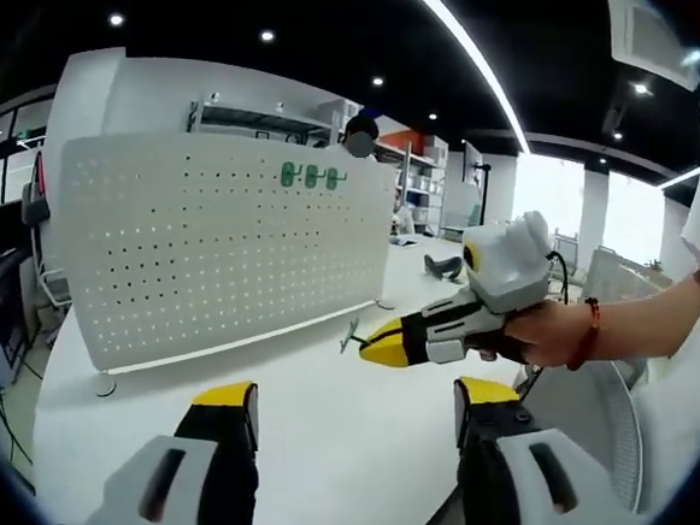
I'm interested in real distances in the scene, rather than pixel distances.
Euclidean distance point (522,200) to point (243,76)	5.56 metres
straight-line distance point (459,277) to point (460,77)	3.33 metres
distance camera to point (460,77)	2.65 metres
